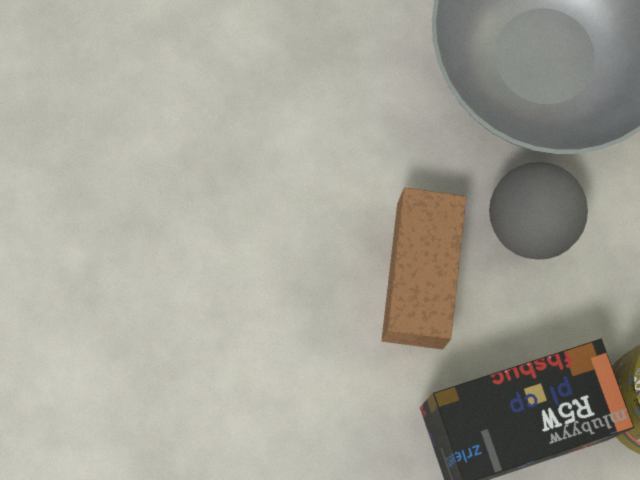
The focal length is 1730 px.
What is the true 3D distance from pixel (27, 407) to pixel (474, 264)?
[1] 0.618 m [2] 0.167 m [3] 0.321 m
Answer:
3
I want to know how far the box located at (424, 268) is from the camera.
[1] 1.153 m [2] 0.713 m
Answer:
1
Estimate how far from the lens the ball located at (538, 210) is.
[1] 1.146 m [2] 0.688 m
Answer:
1
